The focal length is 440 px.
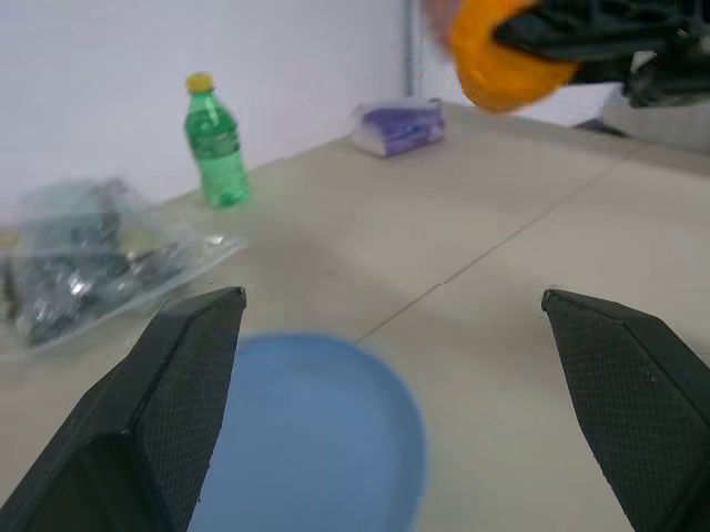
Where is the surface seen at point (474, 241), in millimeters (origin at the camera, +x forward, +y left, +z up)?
(481, -131, 30)

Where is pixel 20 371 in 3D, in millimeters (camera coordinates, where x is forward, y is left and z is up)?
(363, 281, -87)

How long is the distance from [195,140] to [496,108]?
453mm

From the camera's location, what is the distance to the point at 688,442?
0.198 feet

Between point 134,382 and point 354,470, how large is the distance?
232mm

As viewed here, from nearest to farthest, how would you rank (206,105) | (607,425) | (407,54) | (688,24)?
(607,425)
(688,24)
(206,105)
(407,54)

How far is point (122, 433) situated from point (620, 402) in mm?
78

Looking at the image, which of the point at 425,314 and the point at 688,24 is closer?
the point at 688,24

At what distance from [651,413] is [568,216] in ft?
1.621

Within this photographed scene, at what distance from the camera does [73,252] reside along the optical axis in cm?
42.4

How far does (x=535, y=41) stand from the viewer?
0.585ft

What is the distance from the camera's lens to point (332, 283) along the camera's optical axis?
0.436 metres

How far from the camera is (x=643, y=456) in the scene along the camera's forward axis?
69mm

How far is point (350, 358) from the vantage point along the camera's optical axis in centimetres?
32.8

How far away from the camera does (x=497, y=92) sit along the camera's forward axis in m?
0.191

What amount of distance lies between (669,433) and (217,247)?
1.347ft

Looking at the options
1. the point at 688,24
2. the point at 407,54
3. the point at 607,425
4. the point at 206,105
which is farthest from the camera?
the point at 407,54

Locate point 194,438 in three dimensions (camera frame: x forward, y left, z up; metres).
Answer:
(0.072, 0.027, -0.028)

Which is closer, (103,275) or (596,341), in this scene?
(596,341)

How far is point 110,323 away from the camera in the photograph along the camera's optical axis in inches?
16.02

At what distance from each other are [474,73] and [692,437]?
16.9cm

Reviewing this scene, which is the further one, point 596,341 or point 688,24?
point 688,24

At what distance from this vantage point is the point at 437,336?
362 mm
